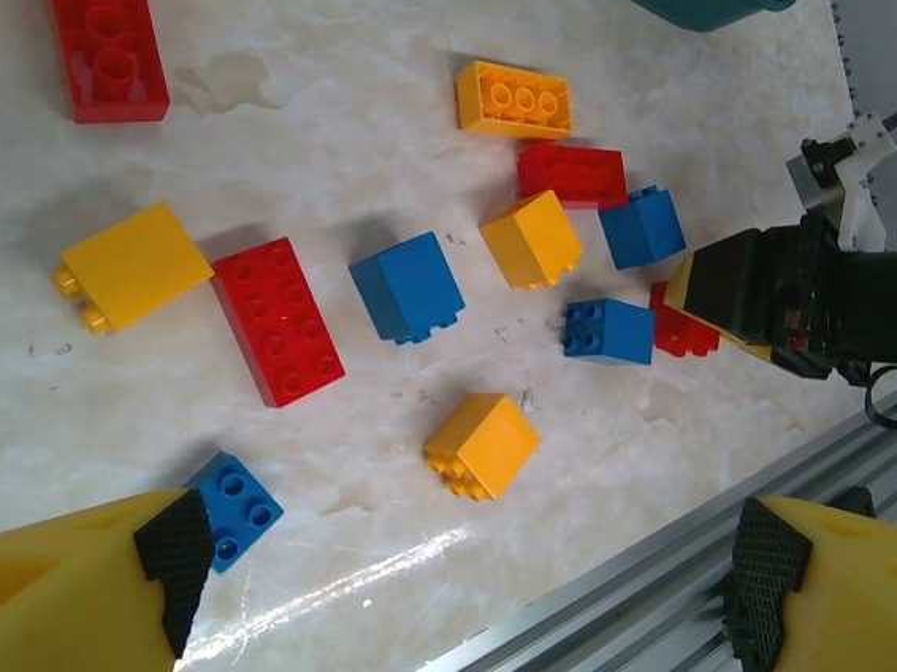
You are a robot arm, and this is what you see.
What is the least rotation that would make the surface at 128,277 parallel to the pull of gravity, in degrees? 89°
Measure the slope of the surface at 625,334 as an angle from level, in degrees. 2°
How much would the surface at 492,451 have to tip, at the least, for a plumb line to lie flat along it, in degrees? 89°
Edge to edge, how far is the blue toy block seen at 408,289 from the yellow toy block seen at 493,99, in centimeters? 7.4 cm
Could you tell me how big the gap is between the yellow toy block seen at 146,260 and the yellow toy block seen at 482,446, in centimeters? 12.5 cm
